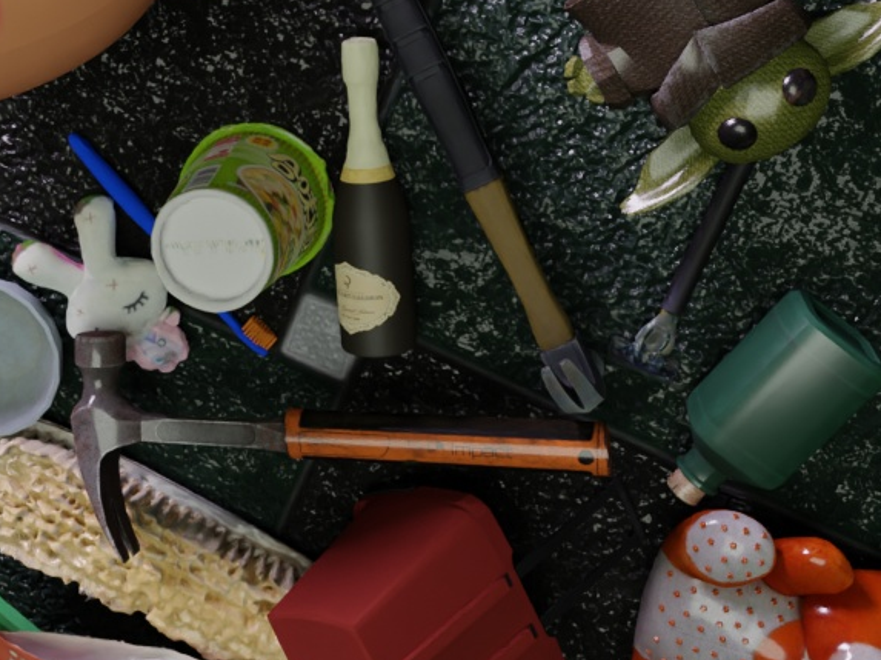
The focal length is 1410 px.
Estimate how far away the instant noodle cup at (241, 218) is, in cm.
81.0
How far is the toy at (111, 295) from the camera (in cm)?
88.0
